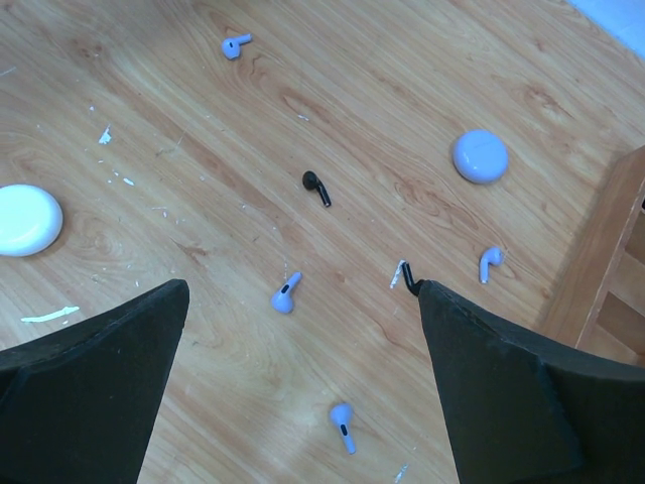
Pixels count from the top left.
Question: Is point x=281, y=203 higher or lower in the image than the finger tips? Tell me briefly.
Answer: Point x=281, y=203 is higher in the image.

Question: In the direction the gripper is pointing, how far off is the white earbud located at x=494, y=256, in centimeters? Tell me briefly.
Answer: 11.9 centimetres along the approach axis.

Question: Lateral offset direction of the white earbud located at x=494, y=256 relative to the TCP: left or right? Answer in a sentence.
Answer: Pretty sure it's right.

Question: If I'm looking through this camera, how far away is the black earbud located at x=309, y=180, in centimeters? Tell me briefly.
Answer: Close to 31.7 centimetres.

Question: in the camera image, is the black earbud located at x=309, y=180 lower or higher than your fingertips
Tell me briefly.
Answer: In the camera image, the black earbud located at x=309, y=180 appears higher than the fingertips.

